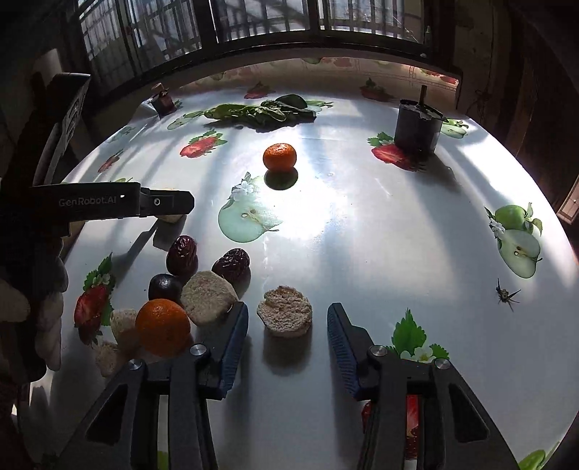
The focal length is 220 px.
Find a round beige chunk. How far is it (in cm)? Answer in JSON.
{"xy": [285, 315], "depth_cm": 11.0}
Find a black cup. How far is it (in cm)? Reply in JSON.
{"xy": [417, 125], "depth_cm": 18.9}
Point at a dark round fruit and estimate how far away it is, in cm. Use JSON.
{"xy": [165, 287], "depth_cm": 12.8}
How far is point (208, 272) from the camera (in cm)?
11.8
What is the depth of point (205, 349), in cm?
7.4
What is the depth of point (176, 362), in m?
0.064
